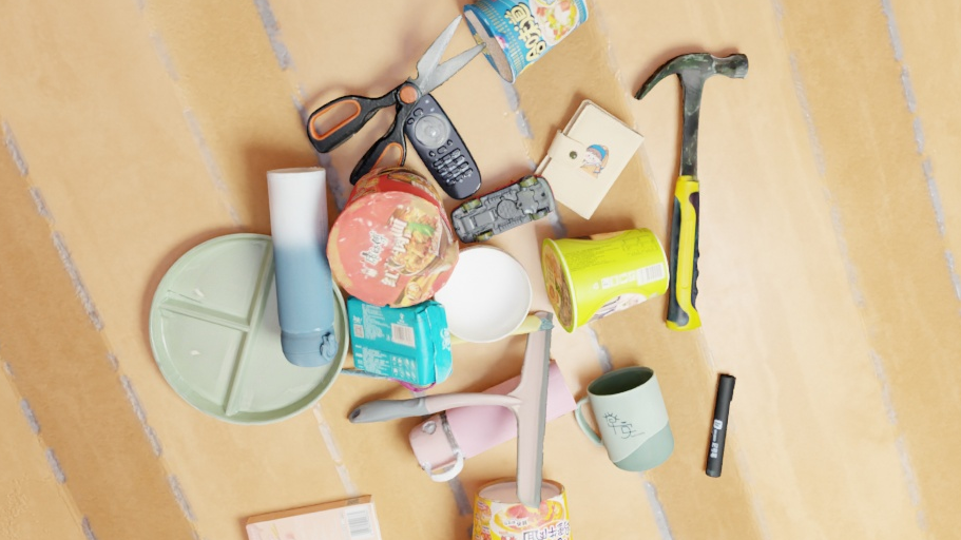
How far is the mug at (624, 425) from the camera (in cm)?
116.4
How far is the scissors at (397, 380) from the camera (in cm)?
113.9
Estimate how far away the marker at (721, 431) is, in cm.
120.2
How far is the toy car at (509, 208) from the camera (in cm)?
110.8
